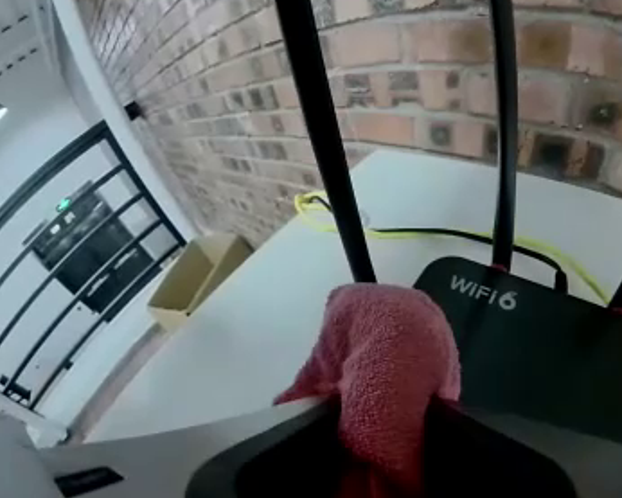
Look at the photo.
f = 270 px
Input: Can you tell how far the red cloth at pixel (380, 338) is from the camera? Spell it out.
Output: Ninety-four millimetres.
Input: What is the depth value of the point at (608, 401)? Spell it out.
Output: Sixty-four millimetres.
Input: Which one is less deep in the scene, the point at (355, 407) or the point at (342, 320)?
Output: The point at (355, 407).
Input: Report the point-to-point distance between the red cloth at pixel (380, 338) and the point at (342, 320). Spell it out.
Output: Twenty-one millimetres.
